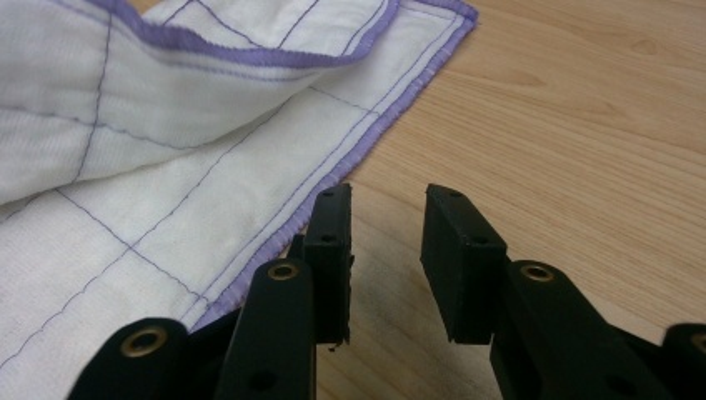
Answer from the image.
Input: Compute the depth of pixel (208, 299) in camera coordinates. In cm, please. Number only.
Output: 11
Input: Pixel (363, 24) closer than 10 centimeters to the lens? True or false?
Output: False
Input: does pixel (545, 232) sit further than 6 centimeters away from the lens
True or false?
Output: True
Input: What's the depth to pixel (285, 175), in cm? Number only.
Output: 14
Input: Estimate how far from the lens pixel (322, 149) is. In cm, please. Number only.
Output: 15
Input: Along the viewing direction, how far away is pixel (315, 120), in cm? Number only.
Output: 16
